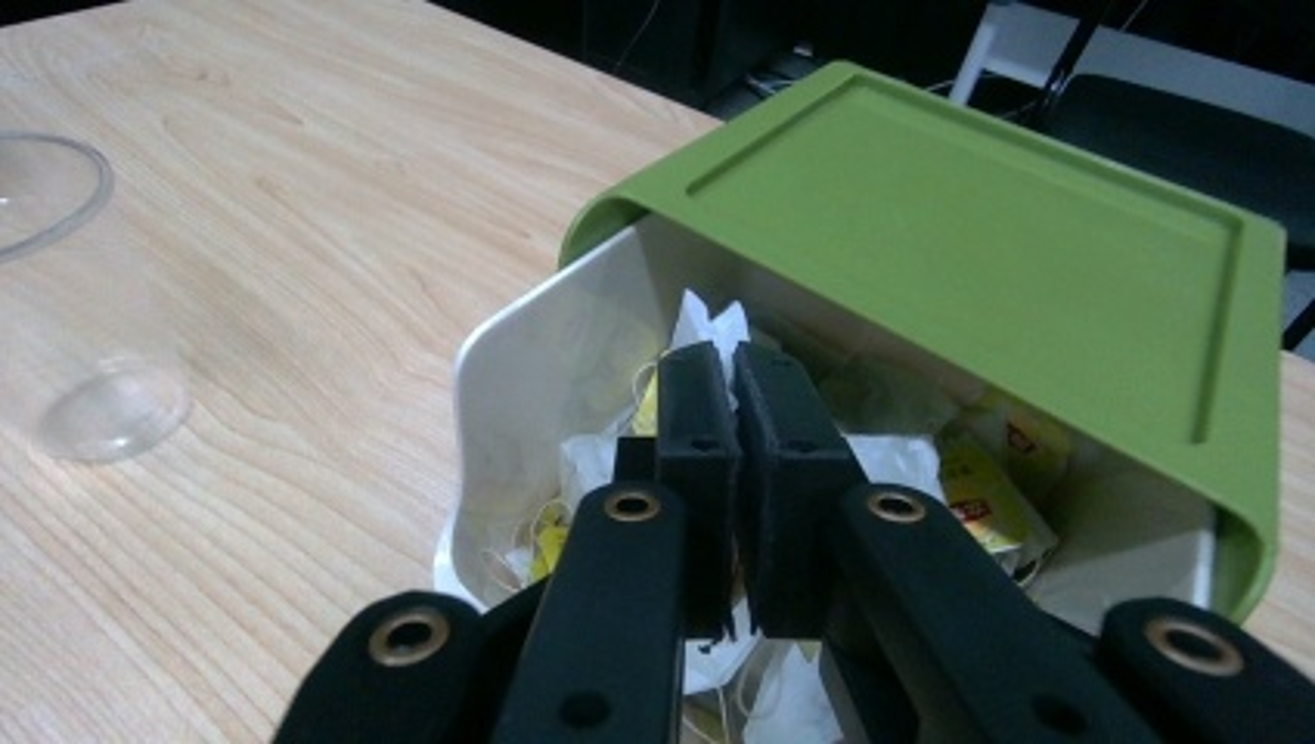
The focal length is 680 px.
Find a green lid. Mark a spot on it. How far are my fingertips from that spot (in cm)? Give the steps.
Where the fingertips would meet: at (709, 410), depth: about 11.2 cm
Green lid: at (1080, 280), depth: about 15.8 cm
Forward = object depth - fingertip depth = 15.8 - 11.2 = 4.6 cm
Right of the fingertips: about 9.1 cm
Down from the fingertips: about -2.8 cm
Distance = sqrt(forward^2 + right^2 + down^2) = sqrt(4.6^2 + 9.1^2 + (-2.8)^2) = 10.6 cm
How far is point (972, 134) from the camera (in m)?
0.208
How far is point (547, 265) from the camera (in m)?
0.340
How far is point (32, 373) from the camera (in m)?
0.198
